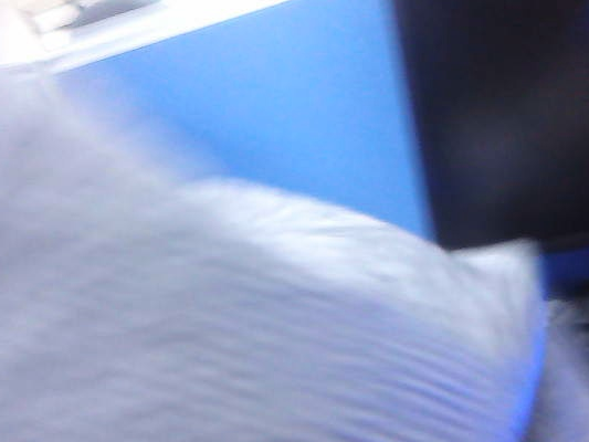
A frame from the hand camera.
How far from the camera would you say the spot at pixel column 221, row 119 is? 52.9 centimeters.
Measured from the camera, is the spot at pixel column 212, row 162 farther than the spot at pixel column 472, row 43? Yep.
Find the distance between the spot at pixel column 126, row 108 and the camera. 54.1 centimeters.
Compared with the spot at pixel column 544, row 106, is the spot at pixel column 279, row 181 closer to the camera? Nope.
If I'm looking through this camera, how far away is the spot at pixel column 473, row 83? 34.1 centimeters.
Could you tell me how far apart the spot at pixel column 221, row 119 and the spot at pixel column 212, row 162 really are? 4.8 centimeters.
